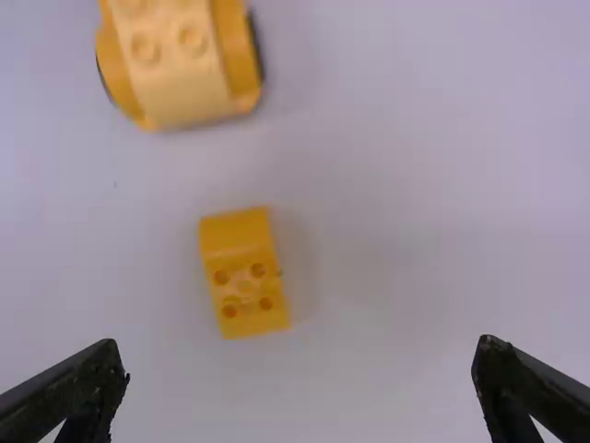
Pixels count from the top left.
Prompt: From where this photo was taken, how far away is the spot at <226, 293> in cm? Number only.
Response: 15.5

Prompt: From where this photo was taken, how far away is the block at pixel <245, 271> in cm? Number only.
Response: 15.2

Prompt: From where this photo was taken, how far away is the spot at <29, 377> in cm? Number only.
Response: 18.3

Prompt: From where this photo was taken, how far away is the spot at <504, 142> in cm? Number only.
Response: 17.1

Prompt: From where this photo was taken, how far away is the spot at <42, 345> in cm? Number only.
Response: 18.0

